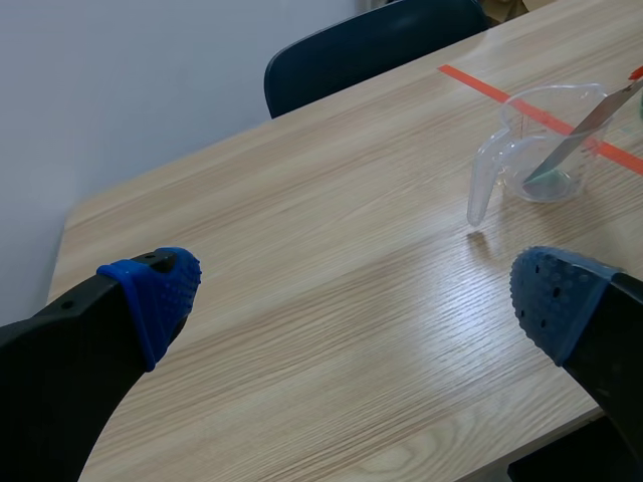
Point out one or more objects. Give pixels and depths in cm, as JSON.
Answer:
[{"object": "jug", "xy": [533, 151], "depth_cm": 35.1}]

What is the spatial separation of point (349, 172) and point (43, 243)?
49.0cm

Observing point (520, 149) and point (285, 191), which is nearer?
point (520, 149)

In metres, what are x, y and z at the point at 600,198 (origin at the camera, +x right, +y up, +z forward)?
(0.274, 0.051, 0.389)

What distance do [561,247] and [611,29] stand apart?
467mm

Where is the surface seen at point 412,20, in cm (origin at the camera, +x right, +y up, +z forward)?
(16.0, 42.0, 71.8)

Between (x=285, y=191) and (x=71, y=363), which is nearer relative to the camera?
(x=71, y=363)

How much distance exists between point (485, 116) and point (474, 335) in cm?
33.5

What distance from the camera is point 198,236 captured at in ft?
1.68

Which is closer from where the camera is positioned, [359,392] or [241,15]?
[359,392]

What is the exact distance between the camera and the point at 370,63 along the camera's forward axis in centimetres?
72.0

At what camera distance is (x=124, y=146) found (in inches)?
28.82

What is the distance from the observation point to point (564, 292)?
0.09 m

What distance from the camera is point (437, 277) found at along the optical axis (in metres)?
0.38

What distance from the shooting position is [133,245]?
0.54 m

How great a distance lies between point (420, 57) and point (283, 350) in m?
0.59

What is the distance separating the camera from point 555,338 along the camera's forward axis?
0.296 feet

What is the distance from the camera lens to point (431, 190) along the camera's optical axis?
1.511 ft
